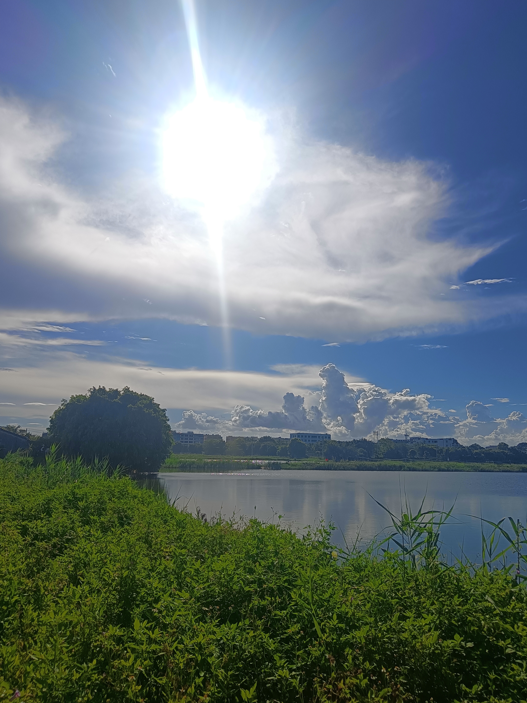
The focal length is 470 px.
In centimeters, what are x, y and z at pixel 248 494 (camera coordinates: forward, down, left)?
(3023, 921, 94)

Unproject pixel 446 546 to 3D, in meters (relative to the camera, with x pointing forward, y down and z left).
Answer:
(12.79, 5.30, -4.97)

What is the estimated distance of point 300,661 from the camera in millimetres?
3508

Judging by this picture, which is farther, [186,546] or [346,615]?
[186,546]

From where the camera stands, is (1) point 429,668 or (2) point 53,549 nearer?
(1) point 429,668

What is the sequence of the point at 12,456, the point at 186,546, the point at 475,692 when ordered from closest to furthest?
the point at 475,692 → the point at 186,546 → the point at 12,456

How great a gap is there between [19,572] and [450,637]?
4644 millimetres

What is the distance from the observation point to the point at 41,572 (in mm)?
5742

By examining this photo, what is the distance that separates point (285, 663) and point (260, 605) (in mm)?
950

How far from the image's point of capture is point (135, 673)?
3379mm

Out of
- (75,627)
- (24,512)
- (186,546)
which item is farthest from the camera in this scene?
(24,512)

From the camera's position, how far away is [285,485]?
41.0 m

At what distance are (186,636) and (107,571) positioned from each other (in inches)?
67.5

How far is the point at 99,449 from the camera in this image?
45.2 meters

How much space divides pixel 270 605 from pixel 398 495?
88.8 ft

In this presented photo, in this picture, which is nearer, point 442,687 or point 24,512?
point 442,687

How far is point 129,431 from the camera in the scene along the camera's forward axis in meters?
46.4

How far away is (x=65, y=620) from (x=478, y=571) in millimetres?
4391

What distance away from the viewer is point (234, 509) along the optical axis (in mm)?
19734

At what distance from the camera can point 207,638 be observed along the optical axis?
11.6ft

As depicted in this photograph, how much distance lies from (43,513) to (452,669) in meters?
7.47

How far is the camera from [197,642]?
3.54 m

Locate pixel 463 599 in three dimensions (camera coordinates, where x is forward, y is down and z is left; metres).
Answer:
(4.34, 2.29, -1.84)
